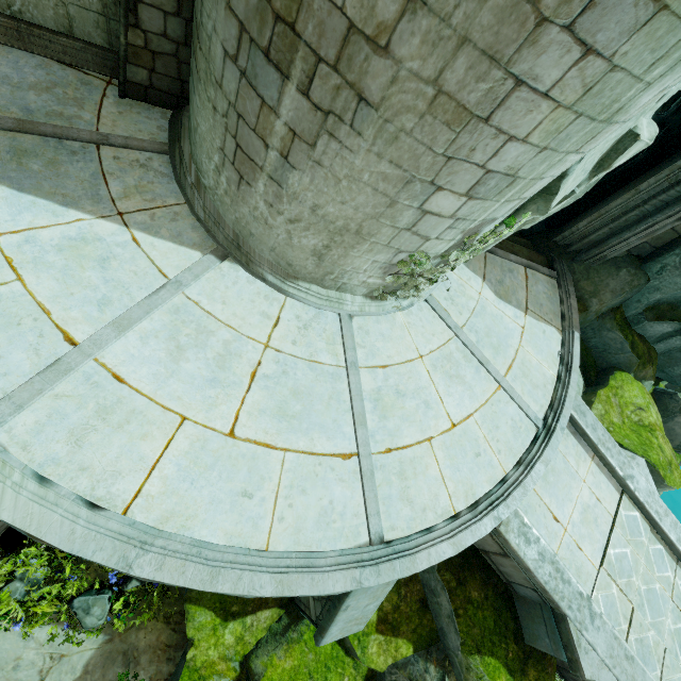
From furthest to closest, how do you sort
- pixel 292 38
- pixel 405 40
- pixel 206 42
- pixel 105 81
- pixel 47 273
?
pixel 105 81, pixel 47 273, pixel 206 42, pixel 292 38, pixel 405 40

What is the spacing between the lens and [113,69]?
5.79 metres

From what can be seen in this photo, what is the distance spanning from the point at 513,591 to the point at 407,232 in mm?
7303

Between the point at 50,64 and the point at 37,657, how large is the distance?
9959mm

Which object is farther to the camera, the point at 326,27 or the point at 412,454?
the point at 412,454

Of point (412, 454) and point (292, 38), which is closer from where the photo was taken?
point (292, 38)

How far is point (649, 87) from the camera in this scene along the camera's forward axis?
3.16 meters

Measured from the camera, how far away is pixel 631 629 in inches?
258

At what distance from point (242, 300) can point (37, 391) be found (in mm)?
2735

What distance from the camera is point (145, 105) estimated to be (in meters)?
5.92

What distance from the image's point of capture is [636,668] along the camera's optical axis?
6055 mm

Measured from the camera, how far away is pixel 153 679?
6.00 metres

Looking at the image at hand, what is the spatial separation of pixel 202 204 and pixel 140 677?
8298 mm

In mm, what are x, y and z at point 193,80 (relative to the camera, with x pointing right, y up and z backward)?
(-2102, 3710, -4855)

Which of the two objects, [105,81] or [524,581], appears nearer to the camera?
[105,81]

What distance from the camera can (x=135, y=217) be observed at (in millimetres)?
5172

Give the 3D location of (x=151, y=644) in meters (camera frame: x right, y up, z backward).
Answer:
(-3.44, -5.53, -6.20)

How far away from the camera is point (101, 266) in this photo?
4730 mm

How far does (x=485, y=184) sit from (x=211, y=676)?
8.63 m

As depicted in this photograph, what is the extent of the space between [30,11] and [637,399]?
1541 centimetres

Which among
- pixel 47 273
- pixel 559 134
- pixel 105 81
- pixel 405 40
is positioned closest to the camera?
pixel 405 40

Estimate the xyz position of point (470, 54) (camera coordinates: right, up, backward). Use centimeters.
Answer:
(104, 227, -271)

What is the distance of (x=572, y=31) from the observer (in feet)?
8.26
